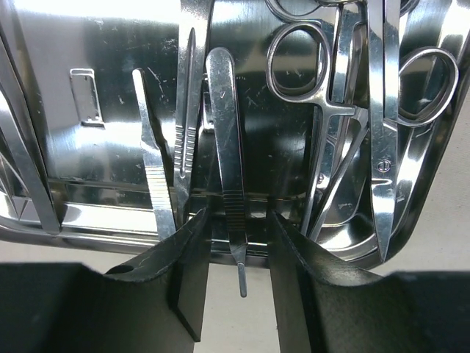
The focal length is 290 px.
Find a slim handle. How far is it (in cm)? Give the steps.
Position in the image: (224, 132)
Edge pixels: (220, 173), (242, 171)
Span in pixels = sqrt((242 - 220)^2 + (173 - 171)^2) = 22 px
Physical span ≈ 1.0 cm
Distance = focal length * physical span / span in pixels = 290 * 1.0 / 22 = 13.2 cm
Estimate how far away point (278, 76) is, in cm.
11.4
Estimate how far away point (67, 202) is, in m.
0.156
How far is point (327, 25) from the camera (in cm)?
10.2
